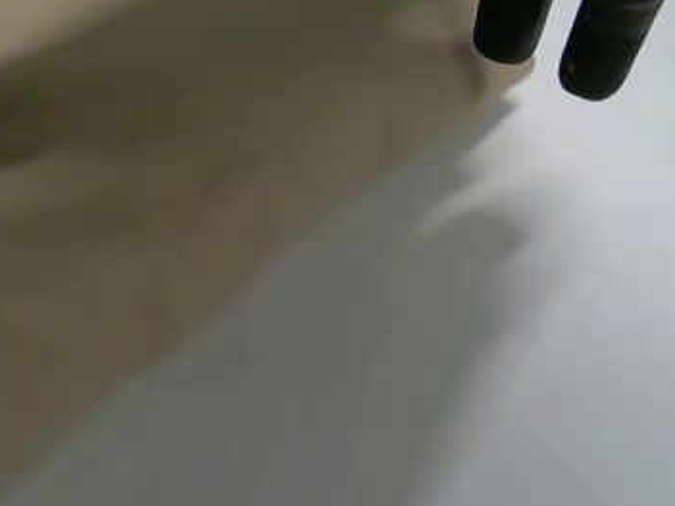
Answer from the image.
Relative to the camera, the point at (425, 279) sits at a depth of 0.292 meters.
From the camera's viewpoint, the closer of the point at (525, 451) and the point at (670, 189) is the point at (525, 451).
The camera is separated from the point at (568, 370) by 0.288 meters.
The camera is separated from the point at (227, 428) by 0.238 meters.
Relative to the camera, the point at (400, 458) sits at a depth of 0.249 meters.
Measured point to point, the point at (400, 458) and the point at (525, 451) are 0.046 meters apart.
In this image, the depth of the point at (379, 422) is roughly 0.254 meters.
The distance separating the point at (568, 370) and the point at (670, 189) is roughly 0.123 meters.
